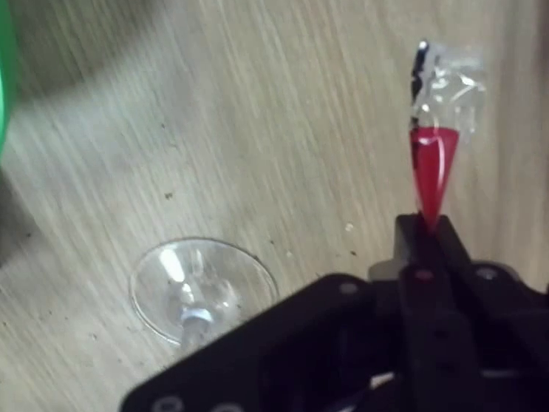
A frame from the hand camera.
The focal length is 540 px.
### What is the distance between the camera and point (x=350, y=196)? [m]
I'd say 0.267 metres.

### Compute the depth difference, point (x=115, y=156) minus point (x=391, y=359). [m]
0.139 metres more distance.

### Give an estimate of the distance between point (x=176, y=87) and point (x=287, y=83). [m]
My estimate is 0.049 metres.

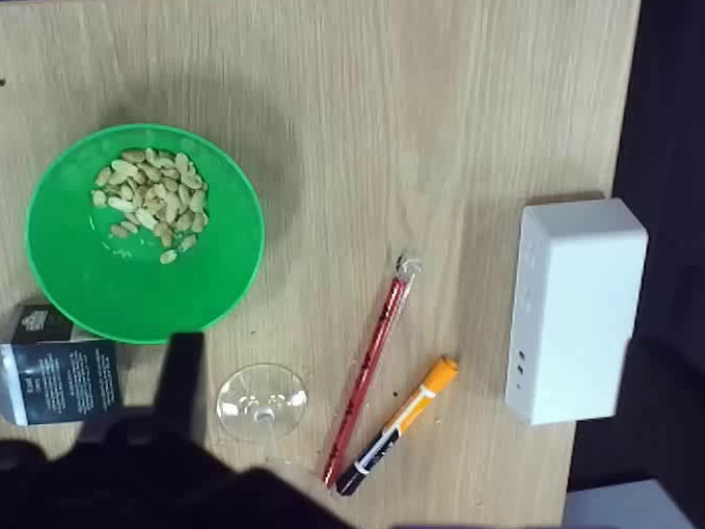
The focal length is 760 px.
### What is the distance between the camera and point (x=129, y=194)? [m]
I'd say 0.539 metres.

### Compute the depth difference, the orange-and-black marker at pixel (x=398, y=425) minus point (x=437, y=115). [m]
0.096 metres more distance.

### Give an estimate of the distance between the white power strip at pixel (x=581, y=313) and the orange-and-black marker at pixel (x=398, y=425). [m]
My estimate is 0.189 metres.

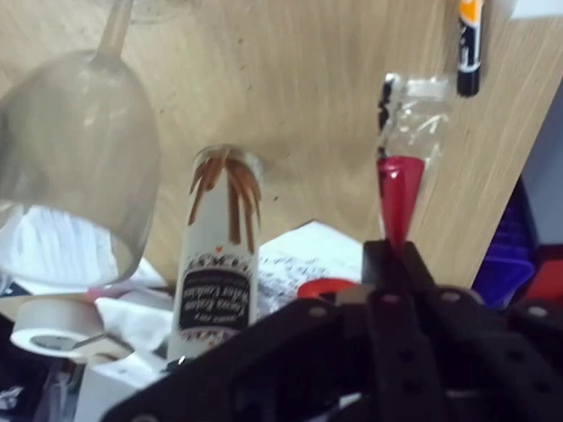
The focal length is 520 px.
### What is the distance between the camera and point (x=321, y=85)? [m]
I'd say 0.435 metres.

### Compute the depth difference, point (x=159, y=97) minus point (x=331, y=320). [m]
0.334 metres more distance.

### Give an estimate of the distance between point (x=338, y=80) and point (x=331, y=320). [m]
My estimate is 0.342 metres.

